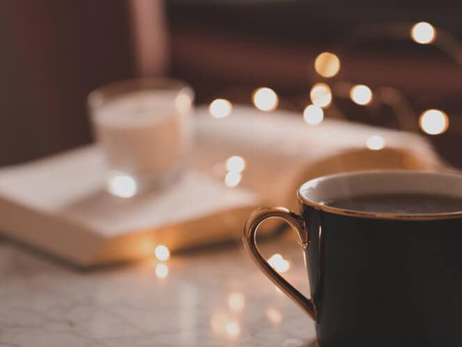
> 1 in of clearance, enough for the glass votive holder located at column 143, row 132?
No
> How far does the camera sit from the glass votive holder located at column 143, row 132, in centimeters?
About 82.2 cm
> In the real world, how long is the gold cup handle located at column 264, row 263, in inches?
About 2.1 in
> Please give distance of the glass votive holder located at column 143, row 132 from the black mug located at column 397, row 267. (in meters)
About 0.276 m
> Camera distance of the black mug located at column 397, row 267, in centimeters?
About 58.4 cm
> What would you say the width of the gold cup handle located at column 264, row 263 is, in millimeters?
About 25 mm
